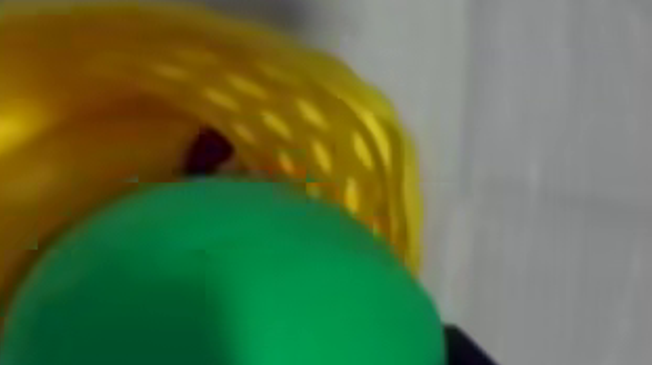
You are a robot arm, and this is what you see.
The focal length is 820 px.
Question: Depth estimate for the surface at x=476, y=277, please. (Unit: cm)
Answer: 36.2

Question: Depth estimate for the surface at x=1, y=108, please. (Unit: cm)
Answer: 25.7

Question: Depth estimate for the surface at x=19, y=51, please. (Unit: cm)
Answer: 21.9

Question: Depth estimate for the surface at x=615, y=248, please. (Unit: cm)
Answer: 39.1

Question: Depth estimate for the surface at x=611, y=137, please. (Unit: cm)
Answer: 39.4

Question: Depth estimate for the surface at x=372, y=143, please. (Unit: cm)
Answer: 25.4

